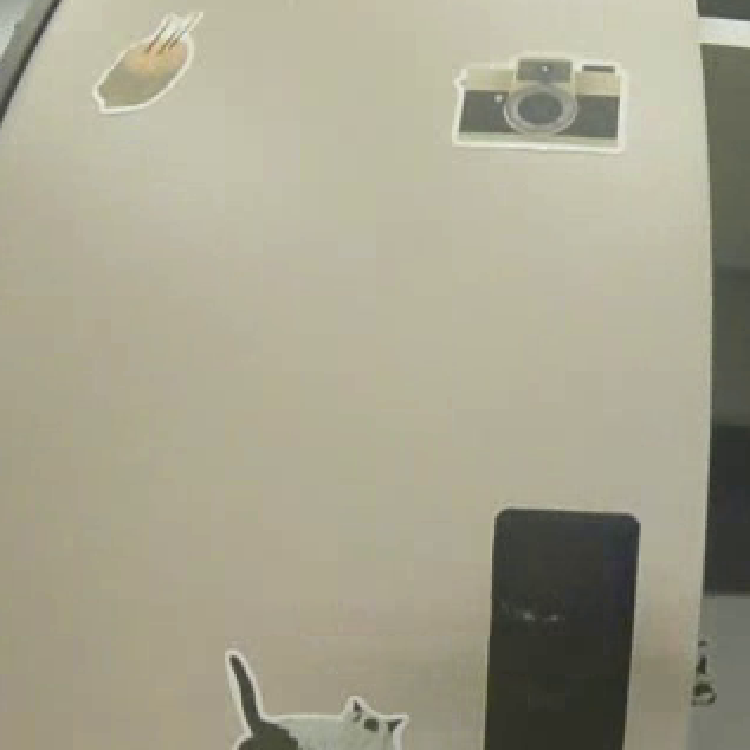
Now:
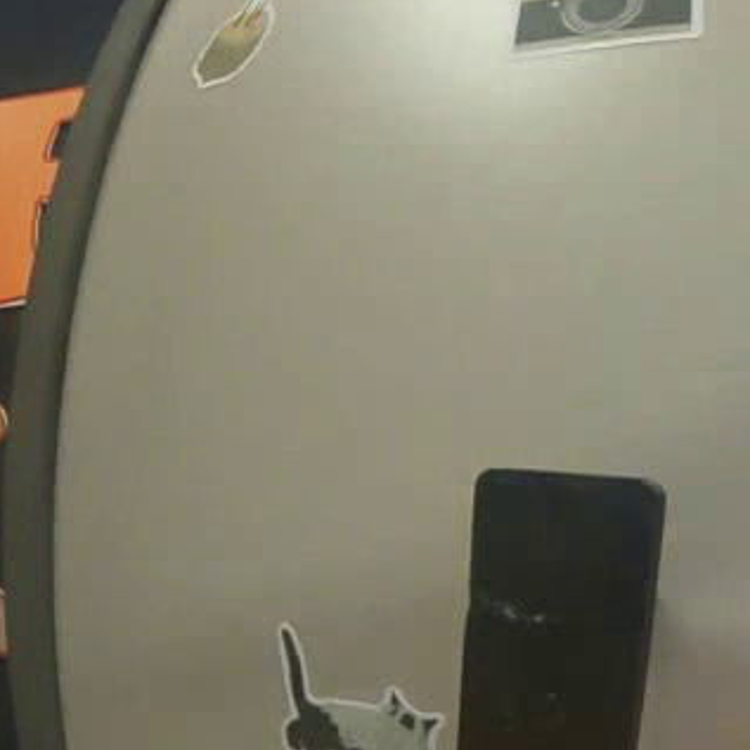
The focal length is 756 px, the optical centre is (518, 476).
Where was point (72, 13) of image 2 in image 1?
hidden
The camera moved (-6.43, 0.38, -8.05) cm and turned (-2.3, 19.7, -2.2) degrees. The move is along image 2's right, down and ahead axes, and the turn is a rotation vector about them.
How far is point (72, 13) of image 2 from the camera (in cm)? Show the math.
Match in image 1: hidden, so can't triangulate
Depth by eye ≈ 48.6 cm
